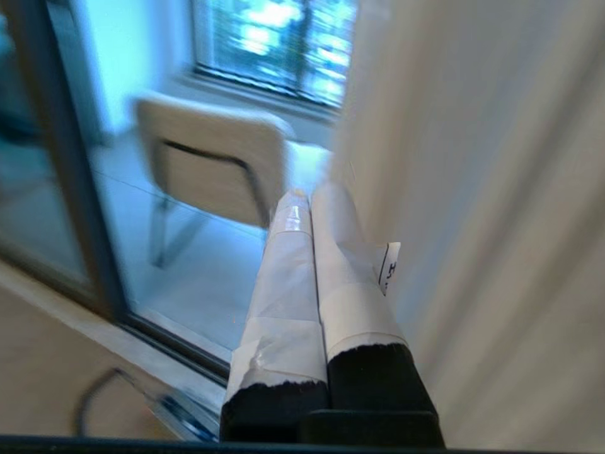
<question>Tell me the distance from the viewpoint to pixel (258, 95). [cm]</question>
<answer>about 266 centimeters</answer>
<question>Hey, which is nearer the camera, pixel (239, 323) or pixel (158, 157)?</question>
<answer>pixel (158, 157)</answer>
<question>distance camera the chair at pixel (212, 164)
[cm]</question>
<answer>about 132 centimeters</answer>
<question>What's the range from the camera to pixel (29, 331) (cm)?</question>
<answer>about 143 centimeters</answer>
